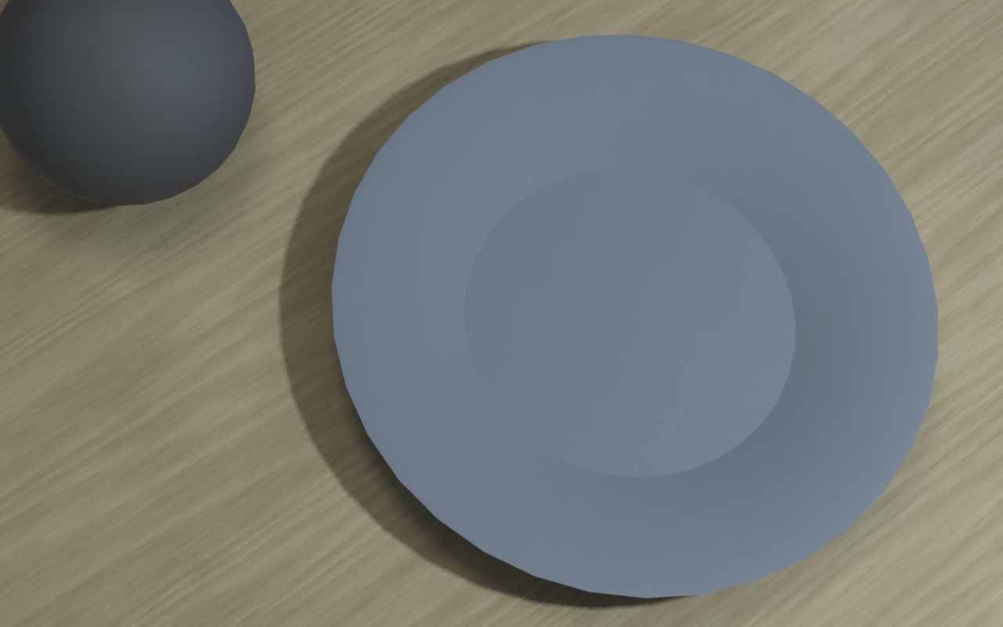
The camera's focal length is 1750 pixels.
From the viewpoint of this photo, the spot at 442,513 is 425 millimetres away.
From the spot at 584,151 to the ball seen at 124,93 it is 129 millimetres.
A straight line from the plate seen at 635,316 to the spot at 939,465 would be 88 millimetres long.
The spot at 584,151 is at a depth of 479 millimetres.
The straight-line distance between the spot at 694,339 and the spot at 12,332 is 178 millimetres.
